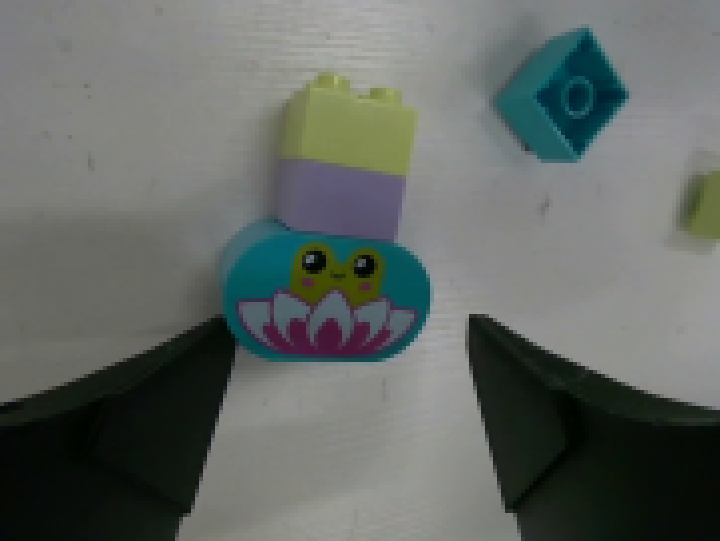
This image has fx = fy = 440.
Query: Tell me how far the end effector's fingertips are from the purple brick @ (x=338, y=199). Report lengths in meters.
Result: about 0.046 m
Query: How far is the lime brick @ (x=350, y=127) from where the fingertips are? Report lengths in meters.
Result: about 0.064 m
